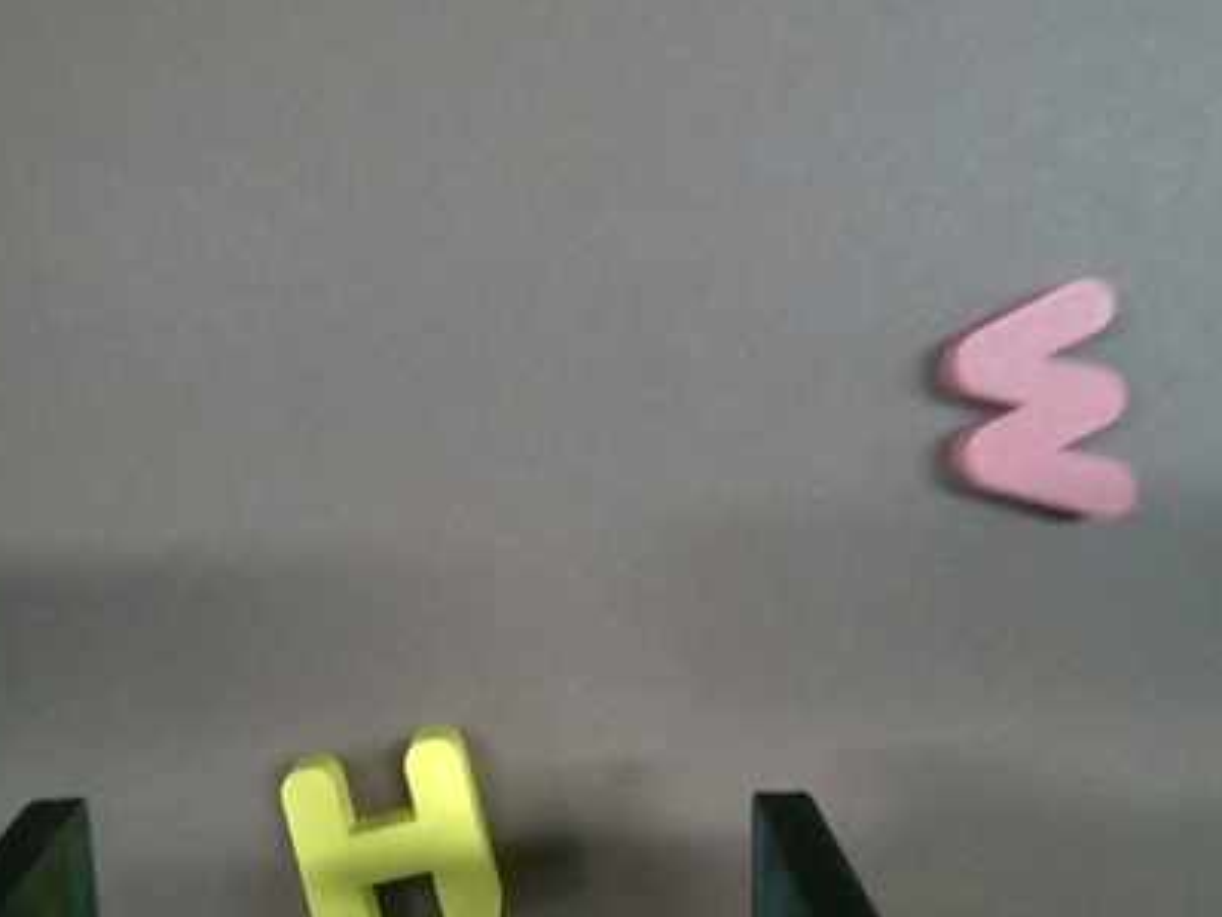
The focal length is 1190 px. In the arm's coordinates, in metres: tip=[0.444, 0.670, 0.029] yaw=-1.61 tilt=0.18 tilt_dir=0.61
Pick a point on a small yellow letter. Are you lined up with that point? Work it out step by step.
Small yellow letter: pixel (349, 854)
Spot straight below the gripper: (447, 773)
Gap right in the image ≈ -0.015 m
Gap up in the image ≈ -0.014 m
Image right, in the arm's axes = (cos(yaw), sin(yaw)) = (cos(-1.61), sin(-1.61)) = (-0.039, -0.999)
Image up, in the arm's axes = (-sin(yaw), cos(yaw)) = (0.999, -0.039)
Move = gap right × image right + gap up × image up = -0.015 × (-0.039, -0.999) + (-0.014) × (0.999, -0.039) = (-0.013, 0.016) m
Target = tip + move = (0.444, 0.670) + (-0.013, 0.016) = (0.431, 0.686) m
Distance to move = √((-0.013)² + 0.016²) = 0.021 m
Lined up (within 0.02 m)? 0.021 ≥ 0.02, so no
